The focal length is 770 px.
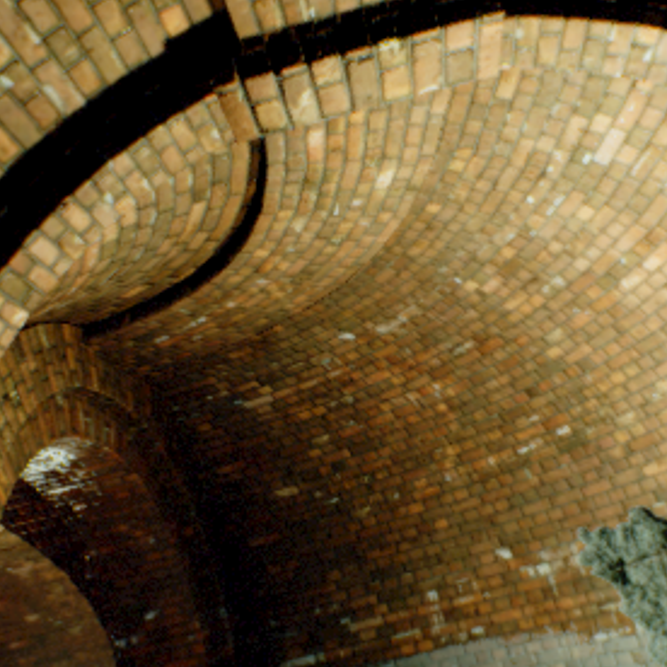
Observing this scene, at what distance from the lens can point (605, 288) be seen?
460cm

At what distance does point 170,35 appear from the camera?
9.46 feet

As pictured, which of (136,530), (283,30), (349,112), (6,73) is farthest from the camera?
(136,530)

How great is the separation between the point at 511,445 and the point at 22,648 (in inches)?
372

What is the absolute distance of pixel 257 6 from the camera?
2752 mm

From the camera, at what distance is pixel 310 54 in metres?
2.87

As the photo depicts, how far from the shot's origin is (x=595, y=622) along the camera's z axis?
5478mm

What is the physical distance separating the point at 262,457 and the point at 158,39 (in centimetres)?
424

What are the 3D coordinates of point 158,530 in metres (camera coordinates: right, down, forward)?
(-1.37, 1.58, 6.08)

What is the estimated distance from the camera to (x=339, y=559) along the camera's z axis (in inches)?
261

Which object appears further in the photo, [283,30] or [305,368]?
[305,368]

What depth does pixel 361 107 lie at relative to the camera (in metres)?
3.14

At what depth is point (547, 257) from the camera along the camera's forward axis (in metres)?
4.61

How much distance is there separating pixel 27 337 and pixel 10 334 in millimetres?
1302

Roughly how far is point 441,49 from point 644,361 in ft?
8.89

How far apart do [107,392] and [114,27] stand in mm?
2935

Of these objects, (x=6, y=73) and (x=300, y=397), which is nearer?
(x=6, y=73)

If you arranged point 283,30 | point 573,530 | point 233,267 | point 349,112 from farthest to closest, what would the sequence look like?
point 573,530 > point 233,267 > point 349,112 > point 283,30

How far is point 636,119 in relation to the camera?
349cm

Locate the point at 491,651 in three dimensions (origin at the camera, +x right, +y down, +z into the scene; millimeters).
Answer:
(1285, 2574, 5975)

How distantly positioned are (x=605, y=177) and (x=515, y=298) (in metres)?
1.26

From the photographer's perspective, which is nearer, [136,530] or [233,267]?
[233,267]

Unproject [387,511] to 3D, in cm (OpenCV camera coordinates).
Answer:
(48, 154, 647)
